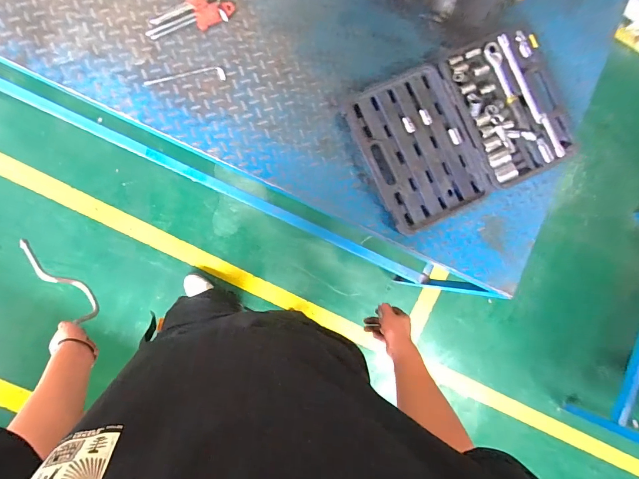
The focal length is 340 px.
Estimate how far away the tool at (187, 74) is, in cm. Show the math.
Edges: (144, 81), (226, 76)
Real size parallel to the image plane ~ 20.0 cm
Size in the image = sqrt((226 - 144)**2 + (81 - 76)**2) = 82 px
Distance = focal length * real size / size in the image = 340 * 20.0 / 82 = 82.9 cm
